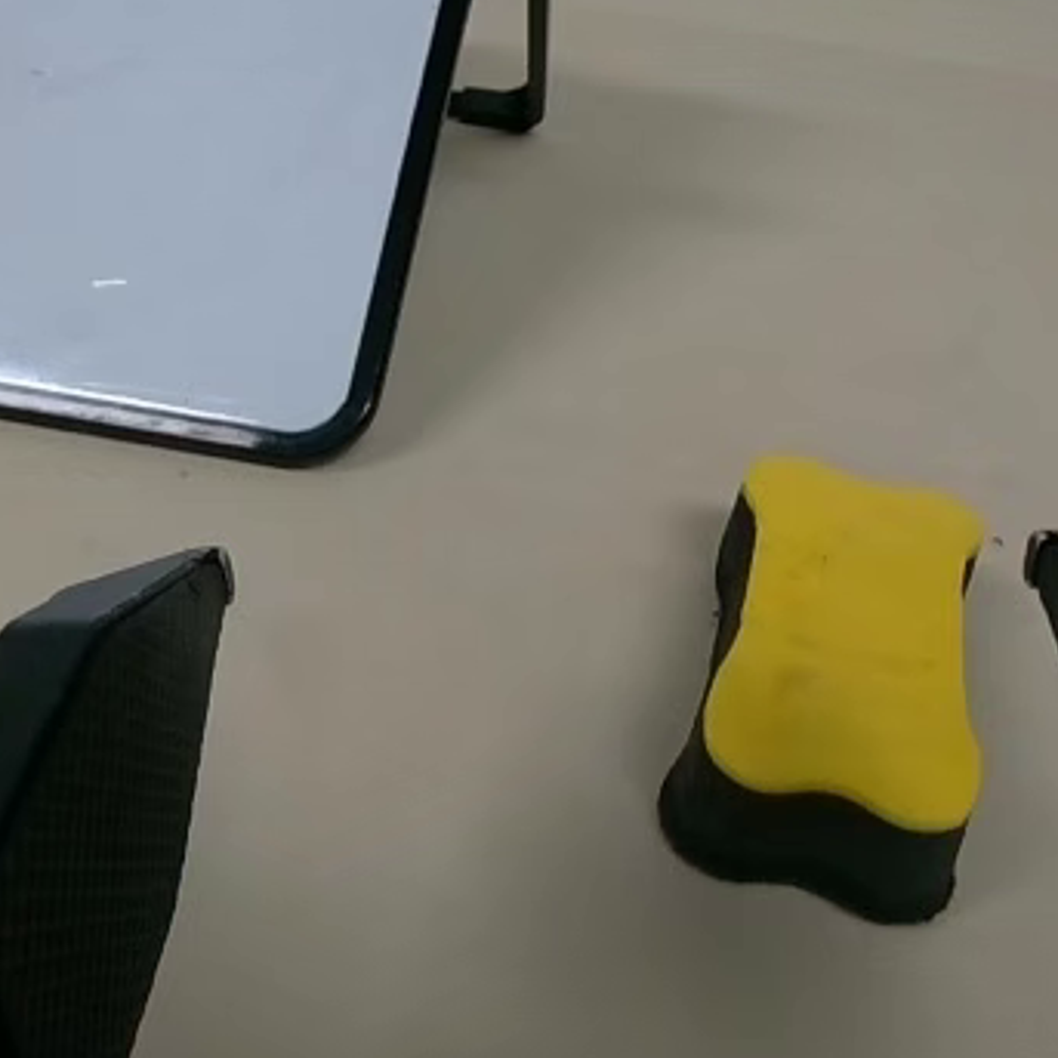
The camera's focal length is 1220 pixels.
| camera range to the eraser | 0.176m |
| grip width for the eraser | 0.038m |
